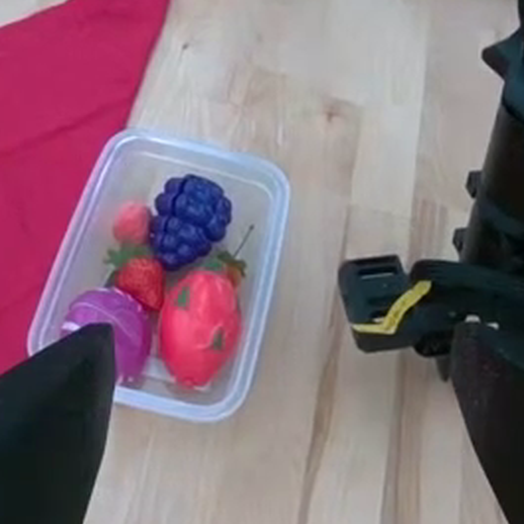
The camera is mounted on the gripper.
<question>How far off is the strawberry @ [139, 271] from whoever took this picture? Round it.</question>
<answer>About 39 cm</answer>
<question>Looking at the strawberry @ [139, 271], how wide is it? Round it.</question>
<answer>About 3 cm</answer>
